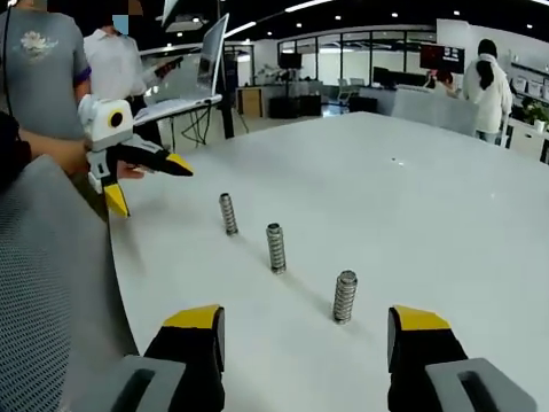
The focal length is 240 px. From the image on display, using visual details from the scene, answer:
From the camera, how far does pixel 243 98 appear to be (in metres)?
5.575

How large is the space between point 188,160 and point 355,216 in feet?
1.602

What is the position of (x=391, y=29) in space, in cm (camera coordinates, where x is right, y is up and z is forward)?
(272.7, 434.5, 426.3)

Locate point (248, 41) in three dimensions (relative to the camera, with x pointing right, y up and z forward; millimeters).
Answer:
(-802, 4322, 5374)

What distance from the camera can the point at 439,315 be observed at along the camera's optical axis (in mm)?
172

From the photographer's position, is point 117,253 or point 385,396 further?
point 117,253

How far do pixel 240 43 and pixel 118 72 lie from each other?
19.367 feet

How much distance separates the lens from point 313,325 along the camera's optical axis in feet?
0.629

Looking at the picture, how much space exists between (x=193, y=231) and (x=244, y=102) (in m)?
5.908

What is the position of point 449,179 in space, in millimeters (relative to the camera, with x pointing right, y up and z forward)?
(370, 56, 418)

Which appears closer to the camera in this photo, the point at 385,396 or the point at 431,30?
the point at 385,396

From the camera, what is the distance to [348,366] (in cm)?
15.2

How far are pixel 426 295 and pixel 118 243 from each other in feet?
1.352

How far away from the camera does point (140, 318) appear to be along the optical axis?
8.00 inches

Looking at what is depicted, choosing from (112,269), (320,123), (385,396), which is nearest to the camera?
(385,396)

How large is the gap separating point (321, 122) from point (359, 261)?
81.9 centimetres

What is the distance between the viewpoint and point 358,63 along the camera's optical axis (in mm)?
5102

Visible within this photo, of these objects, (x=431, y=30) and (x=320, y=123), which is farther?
(x=431, y=30)

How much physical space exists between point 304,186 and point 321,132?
17.03 inches

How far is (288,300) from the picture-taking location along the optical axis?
0.221 m

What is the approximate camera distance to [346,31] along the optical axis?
4851 millimetres

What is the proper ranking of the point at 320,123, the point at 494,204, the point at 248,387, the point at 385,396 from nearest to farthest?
the point at 385,396 → the point at 248,387 → the point at 494,204 → the point at 320,123

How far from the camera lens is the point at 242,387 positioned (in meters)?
0.146
